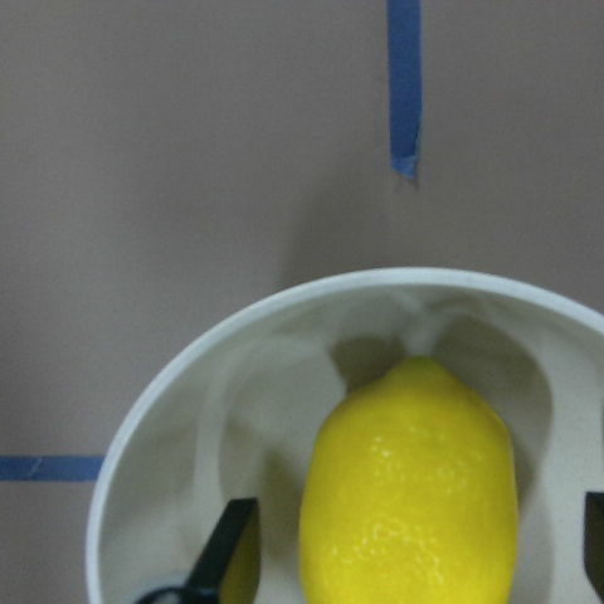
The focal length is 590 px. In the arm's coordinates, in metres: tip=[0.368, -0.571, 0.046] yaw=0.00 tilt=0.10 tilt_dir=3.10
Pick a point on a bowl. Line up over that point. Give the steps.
Bowl: at (196, 414)
Spot straight below the gripper: (418, 512)
Gap right in the picture: about -0.058 m
Gap up in the picture: about 0.030 m
Picture right, in the arm's axes = (cos(yaw), sin(yaw)) = (cos(0.00), sin(0.00)) = (1.000, 0.000)
Picture up, in the arm's axes = (-sin(yaw), cos(yaw)) = (0.000, 1.000)
Move = gap right * picture right + gap up * picture up = -0.058 * (1.000, 0.000) + 0.030 * (0.000, 1.000) = (-0.058, 0.030) m
Goal = tip + move = (0.368, -0.571) + (-0.058, 0.030) = (0.310, -0.541) m
Distance to move = sqrt((-0.058)^2 + 0.030^2) = 0.065 m
Lined up before moving (within 0.02 m)? 0.065 >= 0.02, so no
